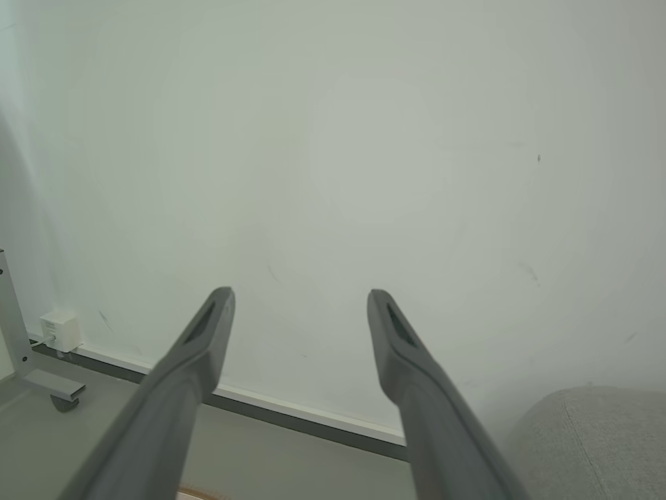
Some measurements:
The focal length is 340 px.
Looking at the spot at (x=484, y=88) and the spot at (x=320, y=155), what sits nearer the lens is the spot at (x=484, y=88).
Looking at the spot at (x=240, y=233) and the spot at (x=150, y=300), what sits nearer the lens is the spot at (x=240, y=233).
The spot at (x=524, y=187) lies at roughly 507 mm from the camera.
